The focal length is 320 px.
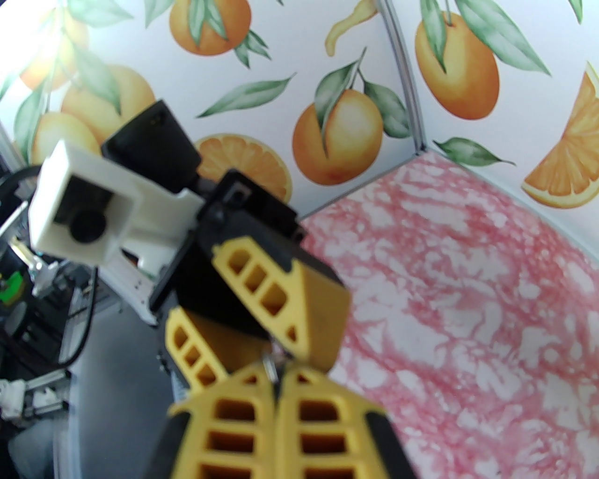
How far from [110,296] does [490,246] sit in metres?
1.025

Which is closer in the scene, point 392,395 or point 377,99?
point 392,395

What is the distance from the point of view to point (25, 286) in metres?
2.121

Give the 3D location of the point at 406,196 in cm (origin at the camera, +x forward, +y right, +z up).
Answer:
(70.6, 30.1, 7.2)

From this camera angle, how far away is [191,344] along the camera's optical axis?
0.406 feet

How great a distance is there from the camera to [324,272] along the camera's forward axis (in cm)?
12.0

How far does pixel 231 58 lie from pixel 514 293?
743 millimetres

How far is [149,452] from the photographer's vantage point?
426 mm

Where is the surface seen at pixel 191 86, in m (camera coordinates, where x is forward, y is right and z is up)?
(0.628, -0.200, 0.313)

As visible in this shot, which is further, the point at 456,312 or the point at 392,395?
the point at 456,312

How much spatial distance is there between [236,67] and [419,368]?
2.285 feet

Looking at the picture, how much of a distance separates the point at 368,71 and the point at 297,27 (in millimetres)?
228

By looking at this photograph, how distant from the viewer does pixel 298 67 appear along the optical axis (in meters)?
0.676

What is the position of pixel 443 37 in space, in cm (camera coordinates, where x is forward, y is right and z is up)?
(53.5, 37.3, 43.4)

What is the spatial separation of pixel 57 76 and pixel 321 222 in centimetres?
74.1

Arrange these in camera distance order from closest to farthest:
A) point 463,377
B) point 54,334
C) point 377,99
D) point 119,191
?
1. point 119,191
2. point 463,377
3. point 377,99
4. point 54,334

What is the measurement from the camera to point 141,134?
0.182 metres

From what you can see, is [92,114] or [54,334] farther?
[54,334]

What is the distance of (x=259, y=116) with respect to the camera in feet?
2.343

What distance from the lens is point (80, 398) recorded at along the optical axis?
0.576 m

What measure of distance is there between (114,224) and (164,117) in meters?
0.108

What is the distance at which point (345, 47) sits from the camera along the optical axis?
26.66 inches

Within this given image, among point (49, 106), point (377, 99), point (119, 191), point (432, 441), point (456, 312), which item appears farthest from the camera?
point (377, 99)
